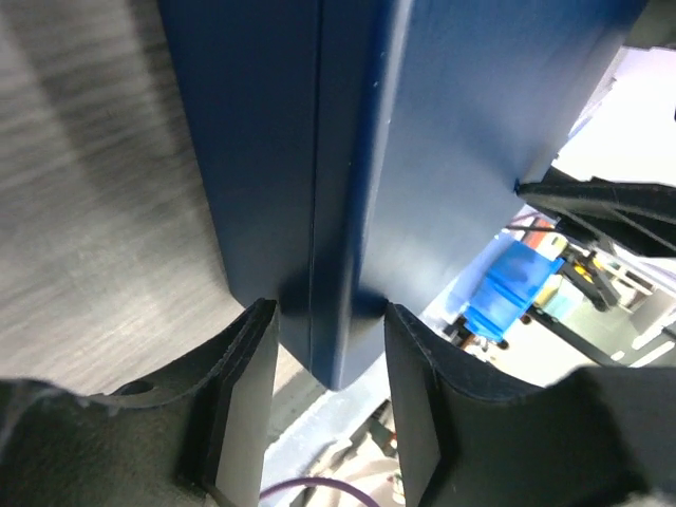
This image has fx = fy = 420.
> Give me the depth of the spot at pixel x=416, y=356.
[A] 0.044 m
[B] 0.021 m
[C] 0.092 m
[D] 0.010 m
[C] 0.092 m
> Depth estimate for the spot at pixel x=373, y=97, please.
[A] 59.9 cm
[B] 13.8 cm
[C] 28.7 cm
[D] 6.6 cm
[D] 6.6 cm
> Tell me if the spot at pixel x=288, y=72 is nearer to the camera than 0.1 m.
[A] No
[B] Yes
[B] Yes
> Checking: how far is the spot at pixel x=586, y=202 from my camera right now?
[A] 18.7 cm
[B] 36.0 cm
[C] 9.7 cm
[A] 18.7 cm
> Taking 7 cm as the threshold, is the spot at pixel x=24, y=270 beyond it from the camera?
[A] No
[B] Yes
[B] Yes
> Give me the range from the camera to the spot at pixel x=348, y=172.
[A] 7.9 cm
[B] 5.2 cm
[A] 7.9 cm
